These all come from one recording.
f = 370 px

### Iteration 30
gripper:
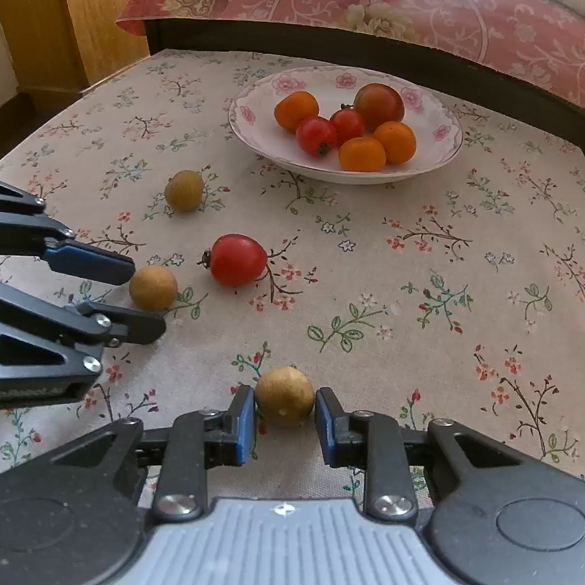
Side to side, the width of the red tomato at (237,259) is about 3.1 cm.

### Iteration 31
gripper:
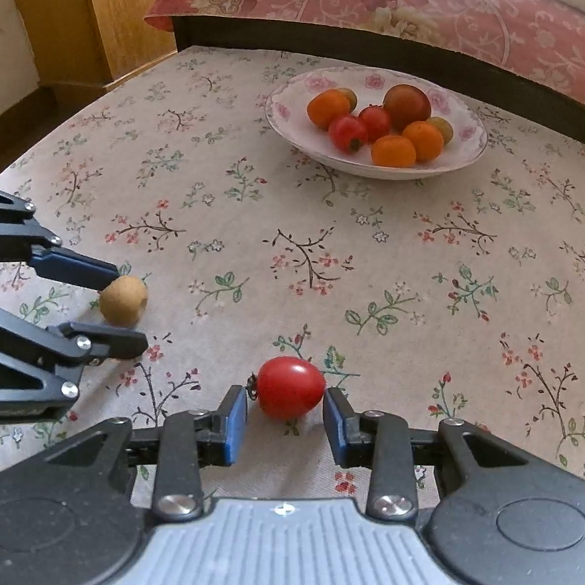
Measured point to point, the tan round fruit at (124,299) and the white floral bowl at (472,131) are 28.8 cm apart.
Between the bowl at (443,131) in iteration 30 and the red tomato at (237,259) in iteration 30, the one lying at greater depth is the bowl.
